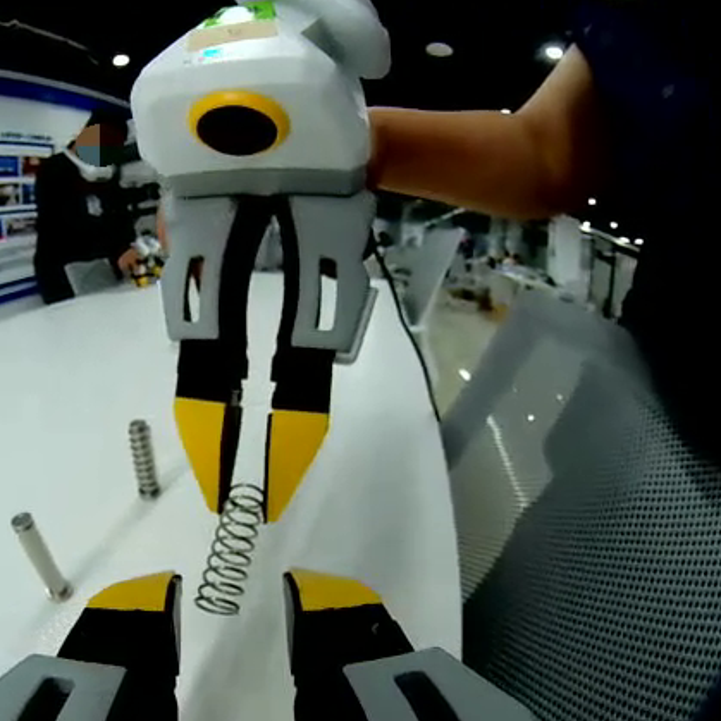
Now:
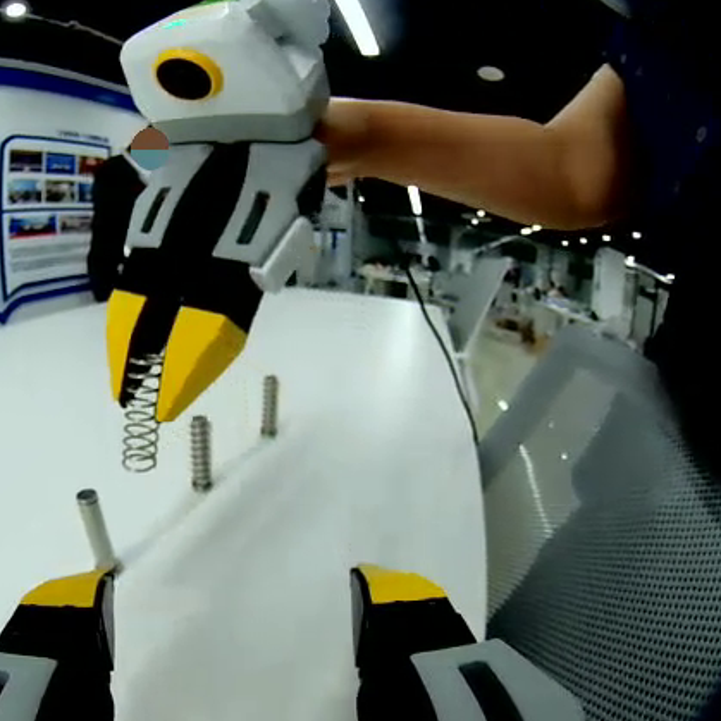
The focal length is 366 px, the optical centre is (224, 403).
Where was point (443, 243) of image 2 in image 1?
[394, 218]
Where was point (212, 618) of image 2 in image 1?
hidden
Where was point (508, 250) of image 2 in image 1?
[460, 221]
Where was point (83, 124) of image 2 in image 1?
[25, 124]
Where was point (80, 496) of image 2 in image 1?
[15, 522]
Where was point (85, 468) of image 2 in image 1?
[36, 479]
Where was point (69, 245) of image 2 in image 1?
[15, 248]
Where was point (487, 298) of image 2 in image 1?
[441, 270]
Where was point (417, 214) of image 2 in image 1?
hidden
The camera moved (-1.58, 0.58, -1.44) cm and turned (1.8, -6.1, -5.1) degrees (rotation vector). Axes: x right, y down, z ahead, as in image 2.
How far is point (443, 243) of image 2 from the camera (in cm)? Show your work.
Same point in image 1: (394, 218)
Lens distortion: too large to triangulate
Estimated depth ≈ 402.6 cm
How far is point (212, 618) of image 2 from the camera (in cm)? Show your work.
Same point in image 1: hidden, so can't triangulate
Estimated depth ≈ 16.7 cm
